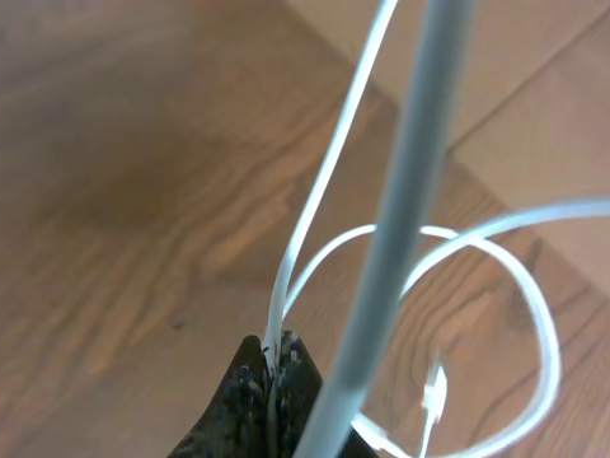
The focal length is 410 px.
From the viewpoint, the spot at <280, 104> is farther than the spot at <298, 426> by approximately 354 millimeters.
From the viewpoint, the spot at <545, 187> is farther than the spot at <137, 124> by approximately 63 millimeters.
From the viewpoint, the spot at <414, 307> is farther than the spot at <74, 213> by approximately 55 millimeters.
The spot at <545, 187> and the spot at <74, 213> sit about 433 millimeters from each other.
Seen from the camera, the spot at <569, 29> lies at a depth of 334 millimeters.
